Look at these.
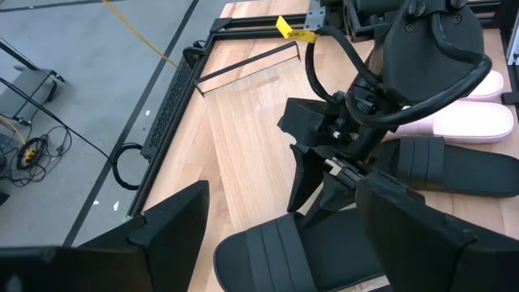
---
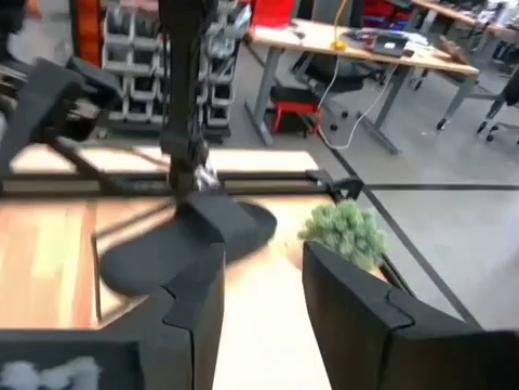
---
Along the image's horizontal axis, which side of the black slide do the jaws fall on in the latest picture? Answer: Right
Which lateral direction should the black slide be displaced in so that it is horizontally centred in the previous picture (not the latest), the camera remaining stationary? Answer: Left
